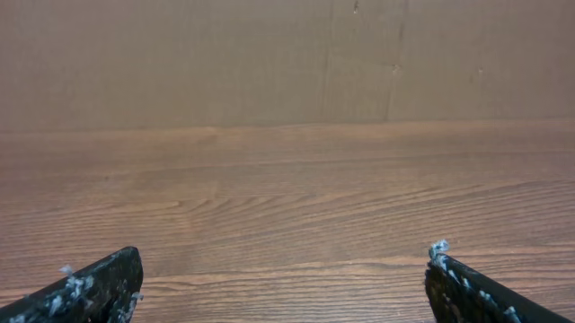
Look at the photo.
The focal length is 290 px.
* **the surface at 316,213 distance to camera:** 37.4 cm.
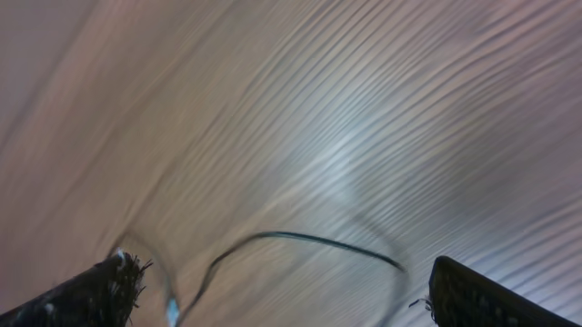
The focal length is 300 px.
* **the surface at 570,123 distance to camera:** 24.2 cm.
